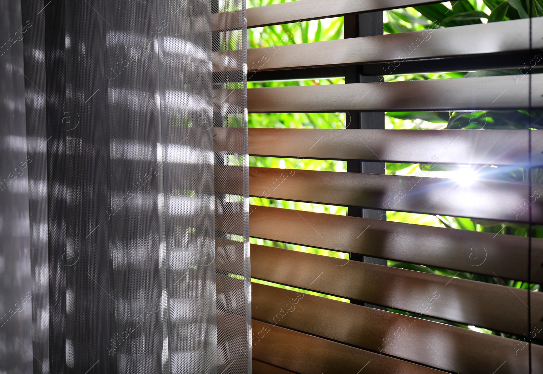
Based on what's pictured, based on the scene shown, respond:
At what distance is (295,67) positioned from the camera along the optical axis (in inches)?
42.1

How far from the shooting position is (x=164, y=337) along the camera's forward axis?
854 mm

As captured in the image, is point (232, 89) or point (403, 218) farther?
point (403, 218)

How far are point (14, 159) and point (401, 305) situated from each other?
46.7 inches

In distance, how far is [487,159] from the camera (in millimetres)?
786

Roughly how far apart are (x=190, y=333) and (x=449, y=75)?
4.30 feet

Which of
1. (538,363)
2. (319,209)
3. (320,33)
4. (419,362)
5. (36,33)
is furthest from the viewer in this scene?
(319,209)

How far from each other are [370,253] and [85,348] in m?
0.81

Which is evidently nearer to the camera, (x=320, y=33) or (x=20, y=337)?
(x=20, y=337)

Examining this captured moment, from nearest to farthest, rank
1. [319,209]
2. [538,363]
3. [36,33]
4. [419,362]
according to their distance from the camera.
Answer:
[538,363], [419,362], [36,33], [319,209]

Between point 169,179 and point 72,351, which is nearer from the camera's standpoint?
point 169,179

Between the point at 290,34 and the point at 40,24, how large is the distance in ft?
2.97

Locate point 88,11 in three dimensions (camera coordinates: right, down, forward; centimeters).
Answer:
(-47, -45, 92)

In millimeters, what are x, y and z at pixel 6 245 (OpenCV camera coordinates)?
(-805, 177, 1082)

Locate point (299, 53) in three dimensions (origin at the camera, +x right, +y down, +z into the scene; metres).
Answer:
(0.08, -0.40, 1.06)

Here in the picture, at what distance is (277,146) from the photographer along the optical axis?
1128 mm

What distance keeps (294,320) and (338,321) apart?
148 mm

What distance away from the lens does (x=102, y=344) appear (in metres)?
0.93

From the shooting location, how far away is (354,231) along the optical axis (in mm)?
983

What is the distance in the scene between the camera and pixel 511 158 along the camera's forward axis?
76 centimetres

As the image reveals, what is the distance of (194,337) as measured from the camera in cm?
77

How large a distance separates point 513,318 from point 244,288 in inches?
22.9

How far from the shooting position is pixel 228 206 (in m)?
0.77
